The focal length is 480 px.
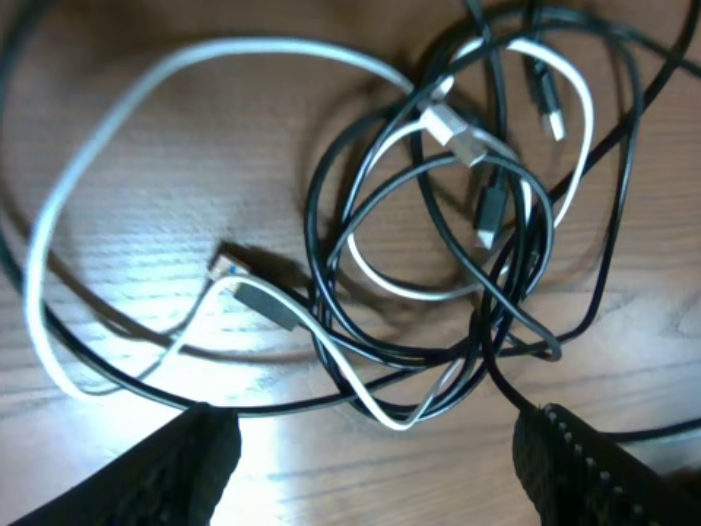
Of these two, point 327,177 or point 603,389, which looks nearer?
point 327,177

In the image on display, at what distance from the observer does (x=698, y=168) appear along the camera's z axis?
26.8cm

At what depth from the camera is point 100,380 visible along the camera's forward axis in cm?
19.2

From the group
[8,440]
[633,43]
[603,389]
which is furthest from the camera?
[603,389]

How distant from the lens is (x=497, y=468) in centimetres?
29.9

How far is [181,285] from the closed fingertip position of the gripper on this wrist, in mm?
121

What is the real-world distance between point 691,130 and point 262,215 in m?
0.24

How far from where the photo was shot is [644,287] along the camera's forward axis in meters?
0.29

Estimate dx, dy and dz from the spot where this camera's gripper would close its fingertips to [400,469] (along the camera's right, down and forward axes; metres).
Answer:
(0.024, 0.084, 0.174)

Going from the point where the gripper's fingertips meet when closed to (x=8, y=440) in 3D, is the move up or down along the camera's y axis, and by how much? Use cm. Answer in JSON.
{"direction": "down", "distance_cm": 3.4}

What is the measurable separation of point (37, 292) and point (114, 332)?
0.098ft

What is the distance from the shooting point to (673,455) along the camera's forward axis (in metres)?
0.38

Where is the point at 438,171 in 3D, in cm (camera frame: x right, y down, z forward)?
(4.0, -4.1, 21.0)

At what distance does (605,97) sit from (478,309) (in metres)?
0.12

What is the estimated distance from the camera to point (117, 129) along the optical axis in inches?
6.44

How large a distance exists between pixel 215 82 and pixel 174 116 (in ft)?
0.06

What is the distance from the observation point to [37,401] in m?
0.19

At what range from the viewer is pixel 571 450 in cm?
7.7

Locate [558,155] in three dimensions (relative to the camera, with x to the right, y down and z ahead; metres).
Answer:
(0.104, -0.054, 0.230)

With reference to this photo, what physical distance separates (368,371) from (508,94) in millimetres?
146

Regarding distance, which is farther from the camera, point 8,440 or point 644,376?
point 644,376

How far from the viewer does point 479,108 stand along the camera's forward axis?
0.21 meters

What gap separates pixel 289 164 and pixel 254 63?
0.04 metres

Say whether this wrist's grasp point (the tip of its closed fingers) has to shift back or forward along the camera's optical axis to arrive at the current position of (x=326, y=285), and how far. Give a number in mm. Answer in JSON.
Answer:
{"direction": "forward", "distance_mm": 101}

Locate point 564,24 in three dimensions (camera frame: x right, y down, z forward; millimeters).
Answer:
(92, -103, 198)

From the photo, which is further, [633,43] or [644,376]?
[644,376]

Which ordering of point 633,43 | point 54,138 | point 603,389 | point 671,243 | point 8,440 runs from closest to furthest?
1. point 54,138
2. point 8,440
3. point 633,43
4. point 671,243
5. point 603,389
